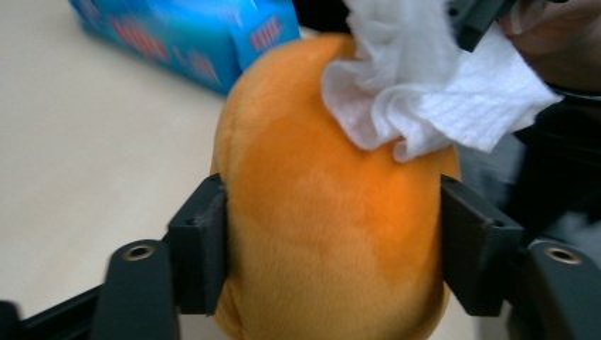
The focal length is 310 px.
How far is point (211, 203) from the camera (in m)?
0.076
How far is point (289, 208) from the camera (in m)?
0.074
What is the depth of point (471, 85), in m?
0.096
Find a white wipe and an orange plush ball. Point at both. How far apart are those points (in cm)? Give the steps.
White wipe: pixel (433, 92), depth ≈ 7.7 cm
Orange plush ball: pixel (333, 204), depth ≈ 7.3 cm
Gap in the image plane ≈ 3.7 cm
Depth gap = 7.7 - 7.3 = 0.4 cm
Total distance = √(gap in the image plane² + depth gap²) = √(3.7² + 0.4²) = 3.7 cm
